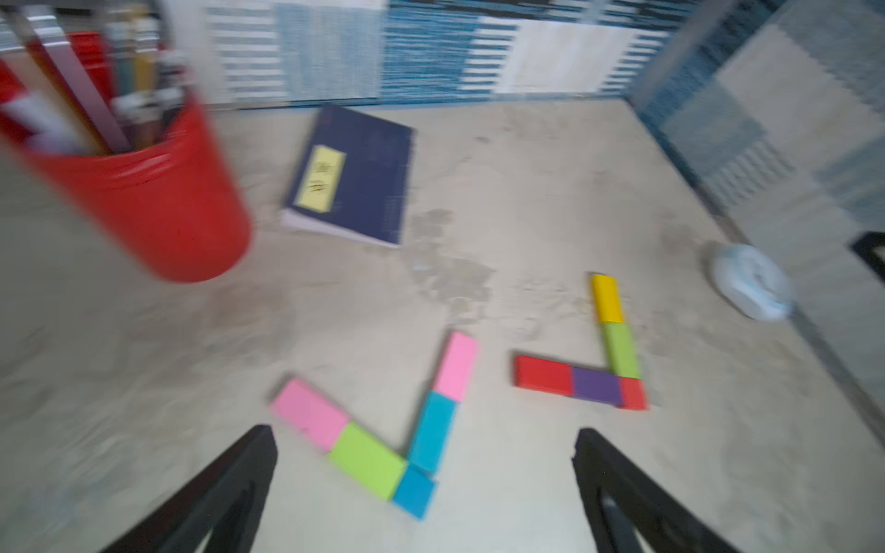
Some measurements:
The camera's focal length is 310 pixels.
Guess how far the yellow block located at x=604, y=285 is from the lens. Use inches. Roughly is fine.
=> Depth: 16 inches.
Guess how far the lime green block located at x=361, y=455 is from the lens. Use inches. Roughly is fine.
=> Depth: 10 inches.
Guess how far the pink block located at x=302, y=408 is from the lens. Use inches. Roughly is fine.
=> Depth: 10 inches.
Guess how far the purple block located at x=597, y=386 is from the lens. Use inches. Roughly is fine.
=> Depth: 13 inches.
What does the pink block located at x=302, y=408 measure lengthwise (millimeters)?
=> Around 60 millimeters long.
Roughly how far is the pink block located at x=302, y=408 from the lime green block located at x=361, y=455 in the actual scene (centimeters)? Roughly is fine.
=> About 6 centimeters.
